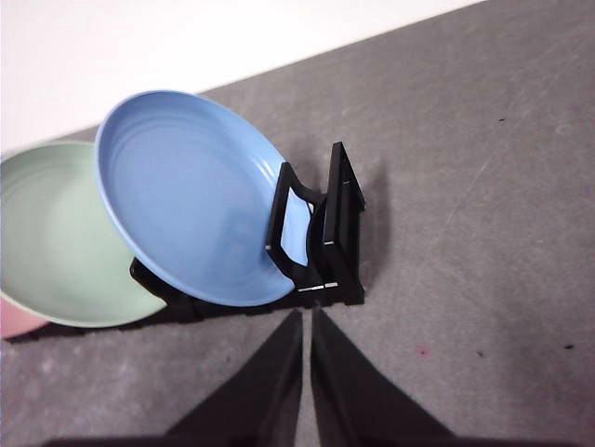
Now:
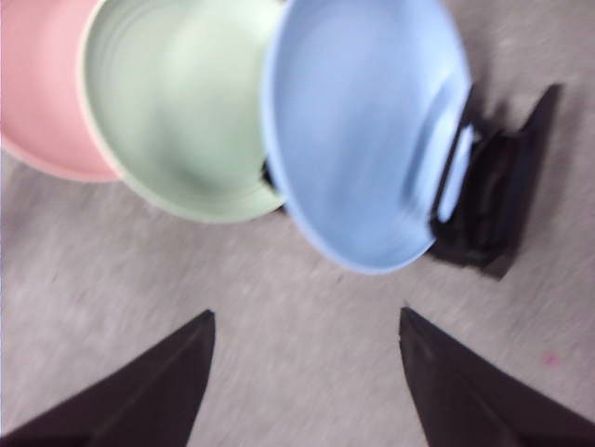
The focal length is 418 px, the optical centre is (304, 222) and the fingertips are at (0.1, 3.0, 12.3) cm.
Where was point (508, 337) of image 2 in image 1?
[383, 345]
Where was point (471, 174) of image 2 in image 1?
[311, 230]
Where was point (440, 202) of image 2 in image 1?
[279, 240]
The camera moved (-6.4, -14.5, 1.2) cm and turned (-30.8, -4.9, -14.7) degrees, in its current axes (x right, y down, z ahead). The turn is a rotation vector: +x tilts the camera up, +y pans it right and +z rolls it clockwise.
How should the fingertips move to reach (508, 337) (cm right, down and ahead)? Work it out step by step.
Same point in image 1: (383, 345)
Lens distortion: small
With the camera's turn undone = (383, 345) rotated by (30.8, 4.9, 14.7) degrees = (414, 138)
Parallax in y = 138 - 337 = -199 px
Pixels from centre = 138 - 222 = -84 px
Depth = (focal length * move down - pixels from centre * move ahead) / parallax = (418 * (-14.5) - (-84) * 1.2) / (-199) = (-6061 - (-100.8)) / (-199) = -5960.2 / (-199) = 30.0 cm
Right of the camera: about 14.4 cm
Down from the camera: about 8.2 cm
From the fingertips = (right, down, depth) - fingertips = (14.4, 8.2, 30.0) - (0.1, 3.0, 12.3) = (14.3, 5.2, 17.7) cm
Between the fingers? no
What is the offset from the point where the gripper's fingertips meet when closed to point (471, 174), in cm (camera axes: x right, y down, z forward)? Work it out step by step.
Same point in image 1: (311, 230)
Lens distortion: small
With the camera's turn undone = (311, 230) rotated by (30.8, 4.9, 14.7) degrees = (381, -7)
Parallax in y = -7 - 174 = -181 px
Pixels from centre = -7 - 222 = -229 px
Depth = (focal length * move down - pixels from centre * move ahead) / parallax = (418 * (-14.5) - (-229) * 1.2) / (-181) = (-6061 - (-274.8)) / (-181) = -5786.2 / (-181) = 32.0 cm
Right of the camera = (x - centre x) * depth / focal length = (471 - 304) * 32.0 / 418 = 12.8 cm
Down from the camera = (y - centre y) * depth / focal length = (174 - 222) * 32.0 / 418 = -3.7 cm
From the fingertips = (right, down, depth) - fingertips = (12.8, -3.7, 32.0) - (0.1, 3.0, 12.3) = (12.7, -6.7, 19.7) cm
Between the fingers? no
